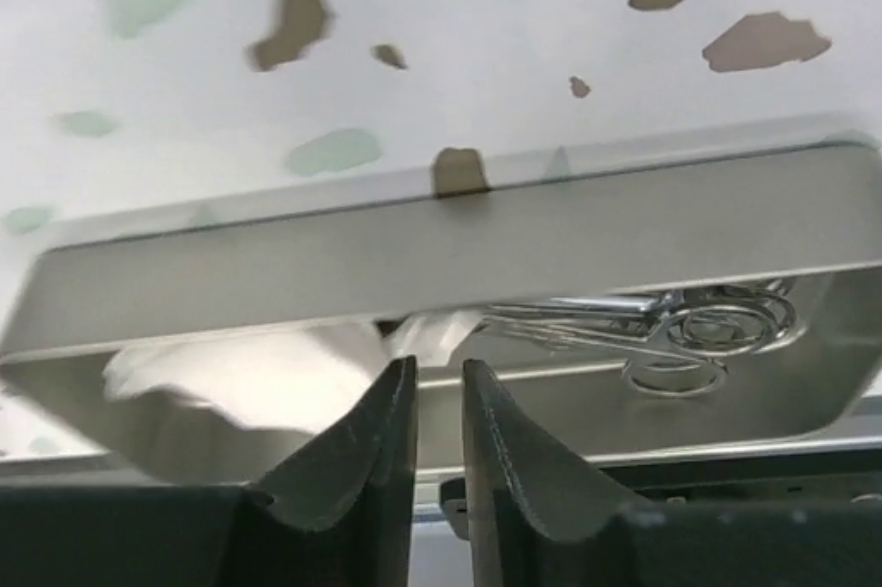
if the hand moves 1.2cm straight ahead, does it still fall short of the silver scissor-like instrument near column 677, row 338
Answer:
yes
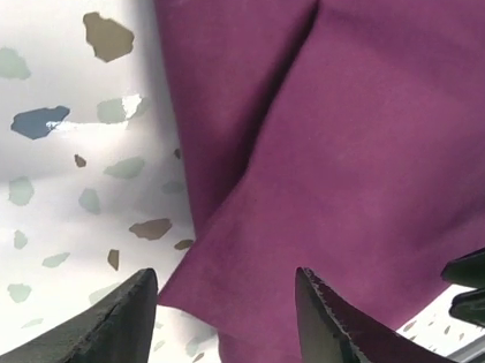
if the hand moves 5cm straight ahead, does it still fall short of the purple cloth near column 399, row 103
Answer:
yes
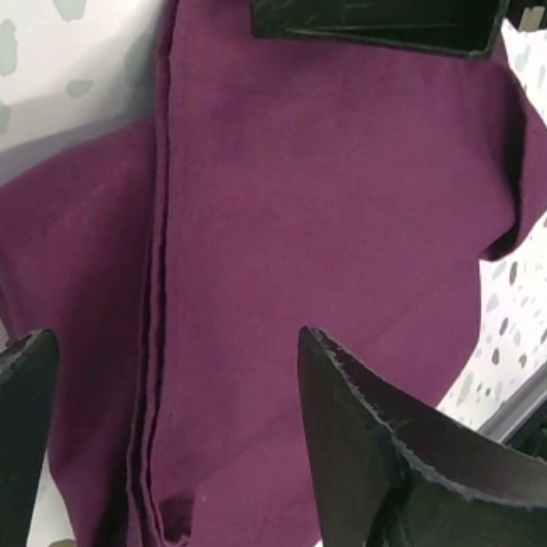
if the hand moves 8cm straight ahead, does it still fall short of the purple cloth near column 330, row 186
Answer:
yes
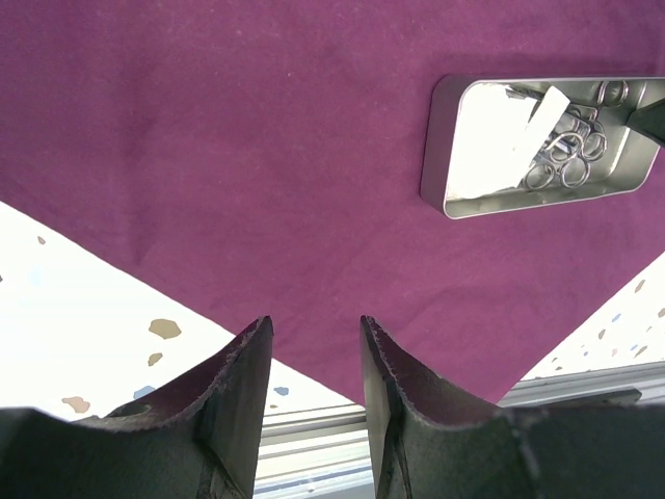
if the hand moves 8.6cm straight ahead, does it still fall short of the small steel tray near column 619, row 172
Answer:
yes
